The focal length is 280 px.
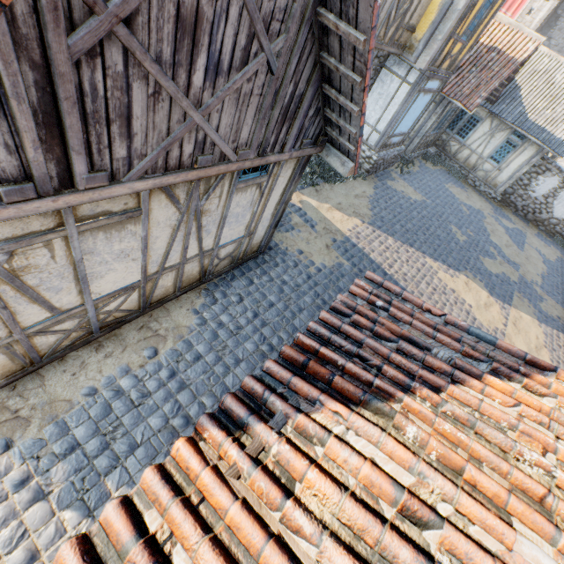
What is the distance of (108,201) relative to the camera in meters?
2.93

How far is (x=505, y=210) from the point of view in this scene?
679 inches

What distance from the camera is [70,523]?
131 inches

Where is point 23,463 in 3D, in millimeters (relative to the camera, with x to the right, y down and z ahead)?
(-3181, 2238, 3469)

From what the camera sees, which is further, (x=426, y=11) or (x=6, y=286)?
(x=426, y=11)

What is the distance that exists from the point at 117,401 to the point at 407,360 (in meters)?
4.14

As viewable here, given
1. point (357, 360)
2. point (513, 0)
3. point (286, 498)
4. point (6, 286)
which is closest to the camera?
point (286, 498)

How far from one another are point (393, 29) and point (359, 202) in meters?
5.01

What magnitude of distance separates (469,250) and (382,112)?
6.70 metres

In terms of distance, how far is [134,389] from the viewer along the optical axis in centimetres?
437

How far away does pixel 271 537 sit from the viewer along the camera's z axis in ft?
4.32

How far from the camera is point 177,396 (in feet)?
14.9

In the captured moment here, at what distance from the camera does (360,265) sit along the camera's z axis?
8438 millimetres

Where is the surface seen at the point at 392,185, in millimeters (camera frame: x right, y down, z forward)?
(5098, -4448, 13000)

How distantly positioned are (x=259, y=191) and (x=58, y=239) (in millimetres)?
3039

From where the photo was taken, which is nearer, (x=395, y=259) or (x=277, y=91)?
(x=277, y=91)

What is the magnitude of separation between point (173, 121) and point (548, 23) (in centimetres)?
5732

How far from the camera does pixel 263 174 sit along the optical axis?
15.2ft

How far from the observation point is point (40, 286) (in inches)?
122

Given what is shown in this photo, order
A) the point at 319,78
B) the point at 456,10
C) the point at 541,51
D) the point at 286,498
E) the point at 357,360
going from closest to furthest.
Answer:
1. the point at 286,498
2. the point at 357,360
3. the point at 319,78
4. the point at 456,10
5. the point at 541,51

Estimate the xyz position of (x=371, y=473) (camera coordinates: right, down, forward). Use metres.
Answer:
(0.50, 1.08, 1.59)

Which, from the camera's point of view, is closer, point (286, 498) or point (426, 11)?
point (286, 498)

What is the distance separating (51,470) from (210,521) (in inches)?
139
